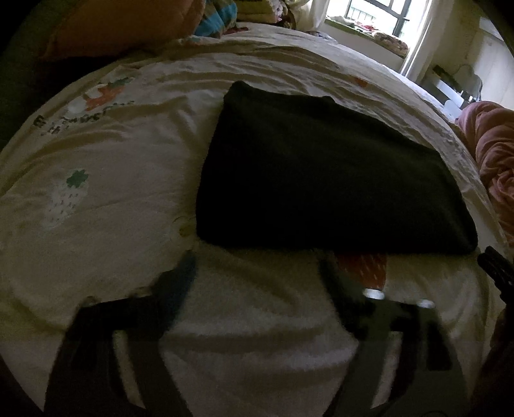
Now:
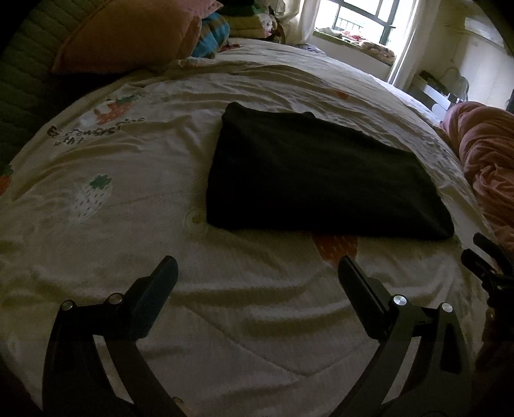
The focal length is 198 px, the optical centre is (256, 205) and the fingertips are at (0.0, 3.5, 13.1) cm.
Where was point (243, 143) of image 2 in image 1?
[248, 129]
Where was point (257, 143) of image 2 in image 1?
[266, 129]
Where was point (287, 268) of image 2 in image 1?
[301, 301]
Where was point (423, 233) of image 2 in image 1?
[450, 247]
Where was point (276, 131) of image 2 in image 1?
[288, 117]
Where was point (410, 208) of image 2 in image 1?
[439, 217]
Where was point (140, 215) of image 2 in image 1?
[115, 222]
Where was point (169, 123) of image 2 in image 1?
[161, 106]
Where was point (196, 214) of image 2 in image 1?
[185, 222]
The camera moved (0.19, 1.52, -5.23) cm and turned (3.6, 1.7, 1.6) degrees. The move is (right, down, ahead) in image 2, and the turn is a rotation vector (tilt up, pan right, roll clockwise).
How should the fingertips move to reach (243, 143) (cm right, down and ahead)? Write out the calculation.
In image 1: (248, 129)
Lens distortion: small
With the camera's turn undone = (248, 129) rotated by (-3.6, -1.7, -1.6) degrees = (240, 143)
Shift in x = 240 - 243 = -3 px, too small to triangulate
Estimated depth ≈ 24.3 cm
Right of the camera ≈ -1.7 cm
Down from the camera ≈ -7.8 cm
Offset = (right, down, depth) - fingertips = (-1.7, -7.8, 24.3) - (0.0, 3.5, 13.1) = (-1.7, -11.3, 11.2) cm
Between the fingers? no
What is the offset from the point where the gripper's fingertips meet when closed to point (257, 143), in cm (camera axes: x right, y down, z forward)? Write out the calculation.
In image 1: (266, 129)
Lens distortion: small
With the camera's turn undone = (266, 129) rotated by (-3.6, -1.7, -1.6) degrees = (258, 143)
Shift in x = 258 - 257 = 1 px, too small to triangulate
Estimated depth ≈ 24.8 cm
Right of the camera ≈ 0.2 cm
Down from the camera ≈ -7.9 cm
Offset = (right, down, depth) - fingertips = (0.2, -7.9, 24.8) - (0.0, 3.5, 13.1) = (0.2, -11.4, 11.7) cm
Between the fingers? no
